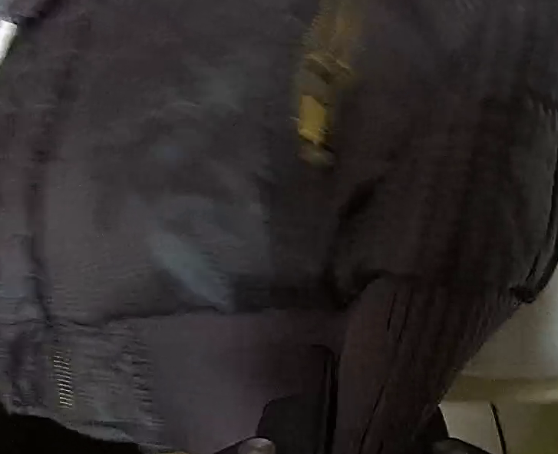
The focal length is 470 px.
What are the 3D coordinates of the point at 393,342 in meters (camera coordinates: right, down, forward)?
(0.022, 0.023, 0.089)

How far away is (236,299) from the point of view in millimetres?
131

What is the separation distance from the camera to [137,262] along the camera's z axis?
15.0 centimetres

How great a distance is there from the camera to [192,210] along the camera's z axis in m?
0.140

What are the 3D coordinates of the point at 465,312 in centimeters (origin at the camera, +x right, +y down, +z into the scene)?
(3.7, 1.7, 8.9)

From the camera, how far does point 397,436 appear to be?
0.082 metres

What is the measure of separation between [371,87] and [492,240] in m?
0.053

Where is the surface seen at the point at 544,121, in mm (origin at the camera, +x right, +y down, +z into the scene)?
(61, -25, 96)

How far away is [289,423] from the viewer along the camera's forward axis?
0.093m

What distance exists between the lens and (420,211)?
96 mm

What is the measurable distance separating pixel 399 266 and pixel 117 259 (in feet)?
0.334

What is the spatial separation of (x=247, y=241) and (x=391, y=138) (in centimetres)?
4.6

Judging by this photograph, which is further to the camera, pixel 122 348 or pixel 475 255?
pixel 122 348

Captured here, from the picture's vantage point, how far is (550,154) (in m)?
0.095

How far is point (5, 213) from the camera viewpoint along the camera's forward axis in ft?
0.702

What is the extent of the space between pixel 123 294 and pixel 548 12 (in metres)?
0.156

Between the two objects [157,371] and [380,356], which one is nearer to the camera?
[380,356]

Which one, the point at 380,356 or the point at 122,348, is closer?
the point at 380,356

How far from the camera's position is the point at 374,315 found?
0.306 ft

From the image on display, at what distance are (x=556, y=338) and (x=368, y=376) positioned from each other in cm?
6.7

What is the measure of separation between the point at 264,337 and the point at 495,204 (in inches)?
2.70
